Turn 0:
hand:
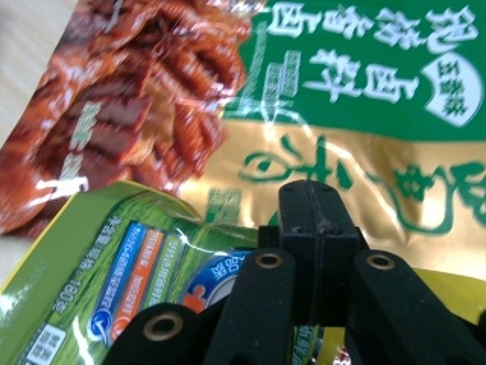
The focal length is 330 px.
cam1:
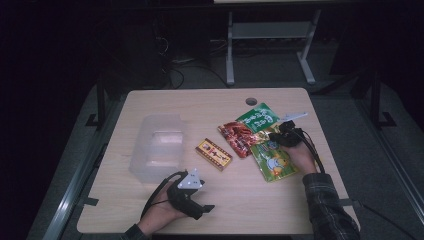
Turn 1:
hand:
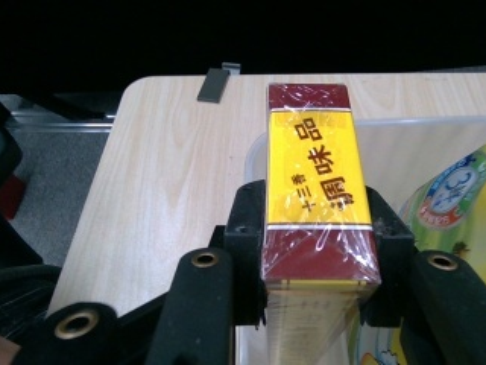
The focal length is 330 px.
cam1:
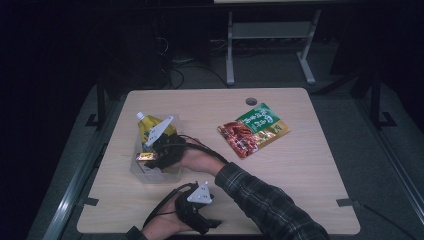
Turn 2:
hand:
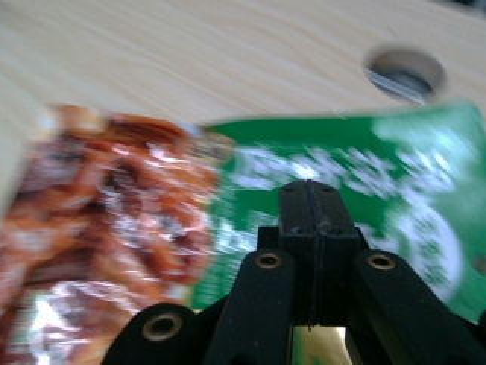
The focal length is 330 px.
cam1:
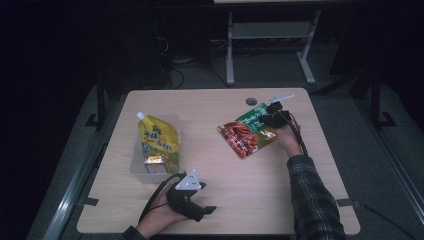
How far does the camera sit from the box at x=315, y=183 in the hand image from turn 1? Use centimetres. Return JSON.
{"answer_cm": 7.7}
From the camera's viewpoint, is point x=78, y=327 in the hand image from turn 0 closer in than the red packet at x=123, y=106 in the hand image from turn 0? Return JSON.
{"answer": true}
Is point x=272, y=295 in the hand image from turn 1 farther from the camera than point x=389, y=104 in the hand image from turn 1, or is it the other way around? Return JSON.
{"answer": "point x=389, y=104 in the hand image from turn 1"}
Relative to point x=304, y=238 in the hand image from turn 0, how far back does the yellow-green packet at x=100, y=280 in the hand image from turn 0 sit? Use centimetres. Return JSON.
{"answer_cm": 3.0}
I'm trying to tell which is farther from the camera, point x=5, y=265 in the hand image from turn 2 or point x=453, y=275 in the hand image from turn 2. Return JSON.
{"answer": "point x=5, y=265 in the hand image from turn 2"}
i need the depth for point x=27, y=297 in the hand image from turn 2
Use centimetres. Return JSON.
{"answer_cm": 14.1}
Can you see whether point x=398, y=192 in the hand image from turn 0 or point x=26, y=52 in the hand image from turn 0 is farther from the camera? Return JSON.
{"answer": "point x=26, y=52 in the hand image from turn 0"}
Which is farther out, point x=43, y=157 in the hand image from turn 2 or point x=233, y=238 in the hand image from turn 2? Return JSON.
{"answer": "point x=43, y=157 in the hand image from turn 2"}
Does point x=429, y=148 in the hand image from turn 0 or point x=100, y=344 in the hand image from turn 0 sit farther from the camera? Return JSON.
{"answer": "point x=429, y=148 in the hand image from turn 0"}
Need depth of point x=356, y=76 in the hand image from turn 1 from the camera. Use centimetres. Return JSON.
{"answer_cm": 31.7}
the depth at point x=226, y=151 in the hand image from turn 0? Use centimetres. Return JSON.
{"answer_cm": 13.7}
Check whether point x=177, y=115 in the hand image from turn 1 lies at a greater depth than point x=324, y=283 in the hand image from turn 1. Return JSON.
{"answer": true}
